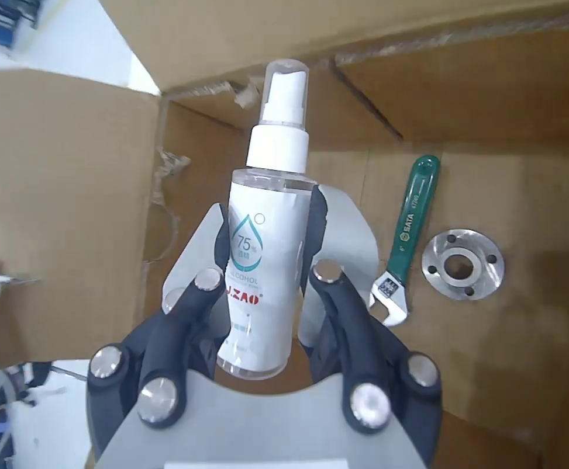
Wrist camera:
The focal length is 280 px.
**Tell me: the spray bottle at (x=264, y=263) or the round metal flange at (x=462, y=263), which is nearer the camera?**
Going with the spray bottle.

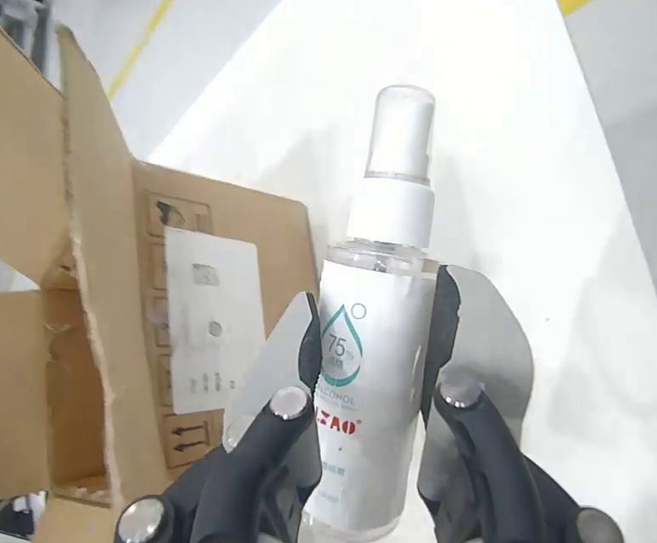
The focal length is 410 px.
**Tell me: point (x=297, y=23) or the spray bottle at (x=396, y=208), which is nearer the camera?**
Going with the spray bottle at (x=396, y=208).

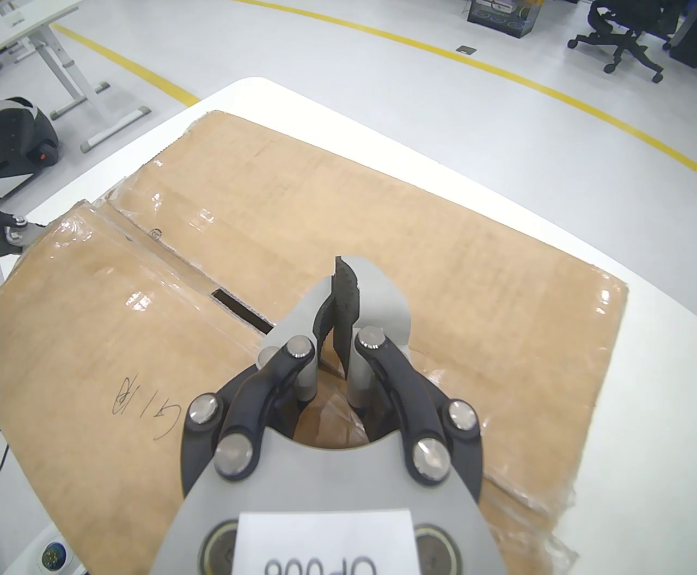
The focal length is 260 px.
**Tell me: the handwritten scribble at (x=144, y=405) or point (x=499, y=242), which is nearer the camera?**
Going with the handwritten scribble at (x=144, y=405).

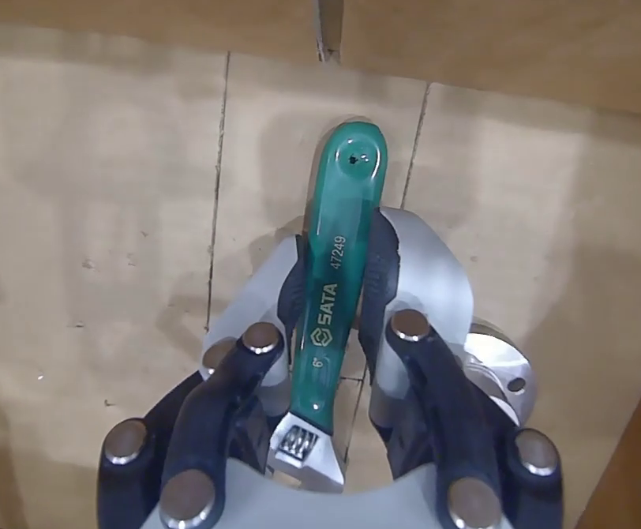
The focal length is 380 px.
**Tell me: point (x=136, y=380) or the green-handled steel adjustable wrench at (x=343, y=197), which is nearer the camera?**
Going with the green-handled steel adjustable wrench at (x=343, y=197).

